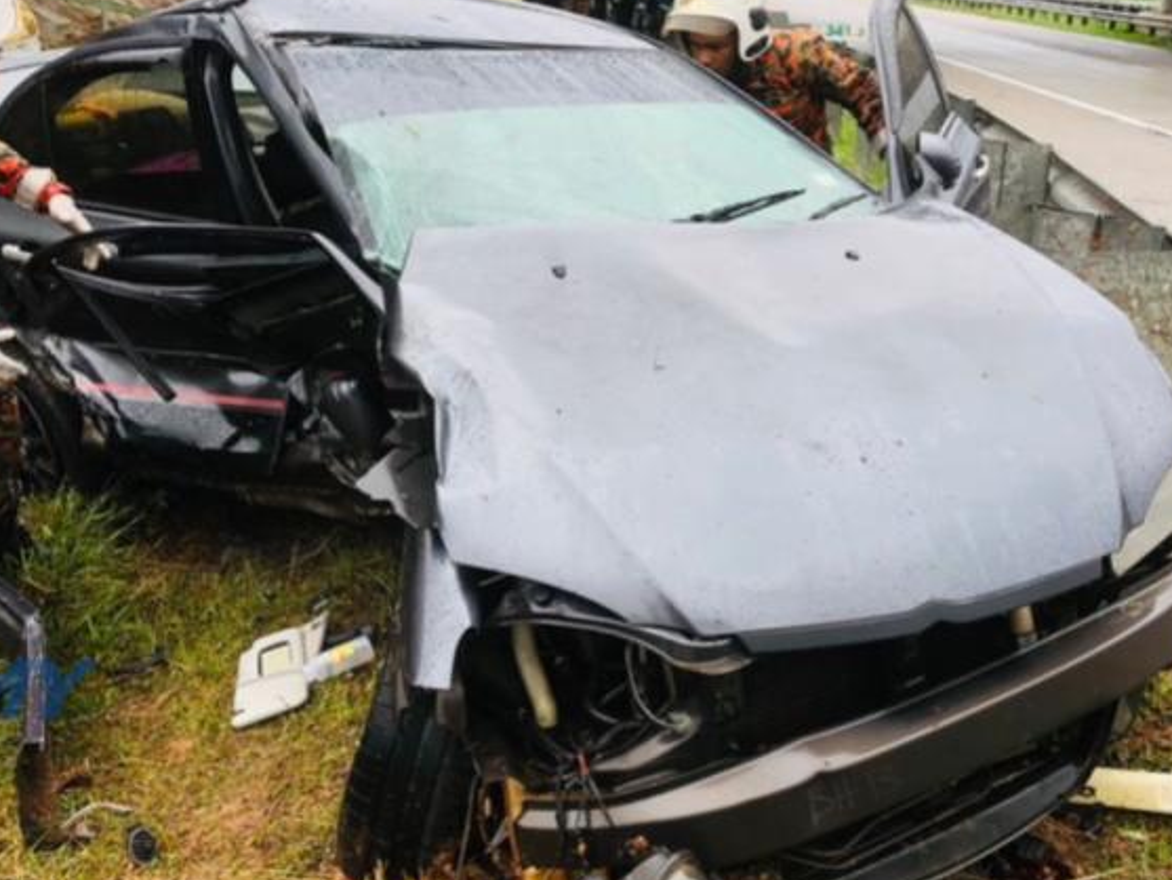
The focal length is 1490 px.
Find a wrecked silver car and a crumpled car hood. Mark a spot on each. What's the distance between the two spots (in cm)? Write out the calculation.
Wrecked silver car: at (625, 424), depth: about 255.2 cm
Crumpled car hood: at (783, 415), depth: about 258.4 cm
Difference in the image plane: about 27.5 cm
Depth difference = 258.4 - 255.2 = 3.2 cm
Distance = sqrt(difference in the image plane^2 + depth difference^2) = sqrt(27.5^2 + 3.2^2) = 27.7 cm
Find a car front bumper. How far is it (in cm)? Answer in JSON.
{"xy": [905, 756], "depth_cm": 235.8}
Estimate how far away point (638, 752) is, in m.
2.360
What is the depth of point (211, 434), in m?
3.600
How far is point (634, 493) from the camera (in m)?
2.419
